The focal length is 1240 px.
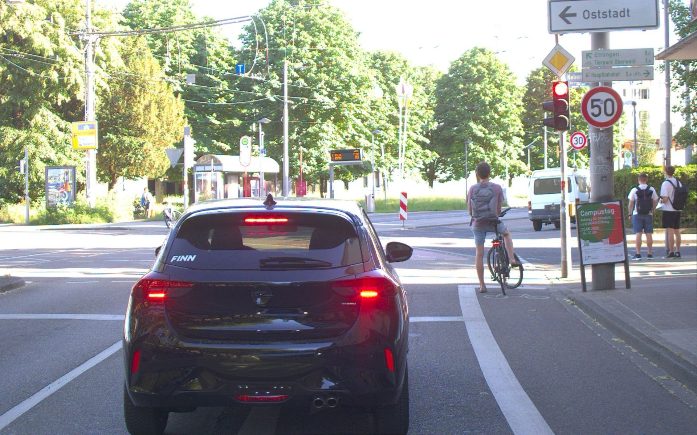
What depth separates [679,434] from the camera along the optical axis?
7717 millimetres

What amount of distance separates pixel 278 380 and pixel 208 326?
1.64 ft

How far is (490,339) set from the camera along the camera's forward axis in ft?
41.1

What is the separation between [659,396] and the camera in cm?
912

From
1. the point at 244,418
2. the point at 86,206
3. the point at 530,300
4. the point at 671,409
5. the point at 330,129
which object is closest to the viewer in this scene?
the point at 244,418

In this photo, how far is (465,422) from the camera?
8.19m

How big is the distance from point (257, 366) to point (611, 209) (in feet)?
108

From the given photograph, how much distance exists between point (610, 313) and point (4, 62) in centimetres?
4934

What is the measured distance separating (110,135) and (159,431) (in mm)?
48627

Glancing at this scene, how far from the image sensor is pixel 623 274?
21.3m

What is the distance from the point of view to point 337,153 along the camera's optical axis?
3020 inches

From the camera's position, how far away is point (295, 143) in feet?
254

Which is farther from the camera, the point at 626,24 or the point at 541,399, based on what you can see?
the point at 626,24

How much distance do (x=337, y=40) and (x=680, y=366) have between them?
6544 cm

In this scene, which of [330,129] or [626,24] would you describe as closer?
[626,24]

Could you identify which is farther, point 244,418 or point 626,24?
point 626,24

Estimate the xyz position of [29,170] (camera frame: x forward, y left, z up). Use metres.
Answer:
(58.98, 15.00, 2.03)

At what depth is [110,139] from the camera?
54801 mm

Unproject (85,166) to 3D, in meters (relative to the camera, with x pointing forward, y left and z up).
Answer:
(56.16, 11.77, 2.07)

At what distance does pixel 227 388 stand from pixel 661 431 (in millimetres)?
2858

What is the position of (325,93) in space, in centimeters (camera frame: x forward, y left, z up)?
(7328, 123, 701)

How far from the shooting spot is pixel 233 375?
6.92 m

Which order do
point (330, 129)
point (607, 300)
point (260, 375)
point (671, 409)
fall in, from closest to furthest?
point (260, 375) < point (671, 409) < point (607, 300) < point (330, 129)
